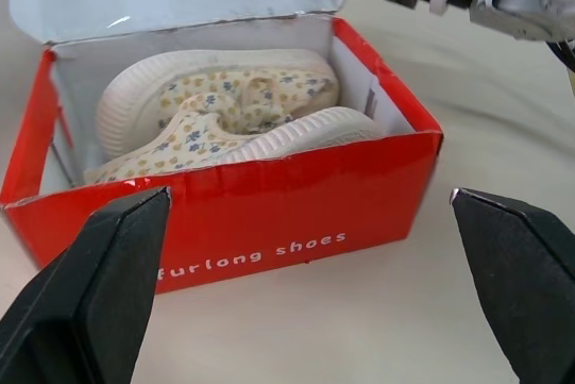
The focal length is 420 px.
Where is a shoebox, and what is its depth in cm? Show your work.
Position in the image: (283, 217)
Edge pixels: (27, 109), (424, 109)
Size in pixels = 424 - 27 = 397 px
Real size ~ 19.8 cm
Distance = focal length * real size / size in pixels = 420 * 19.8 / 397 = 20.9 cm
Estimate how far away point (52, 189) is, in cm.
20.2
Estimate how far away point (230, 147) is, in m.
0.218
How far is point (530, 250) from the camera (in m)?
0.074
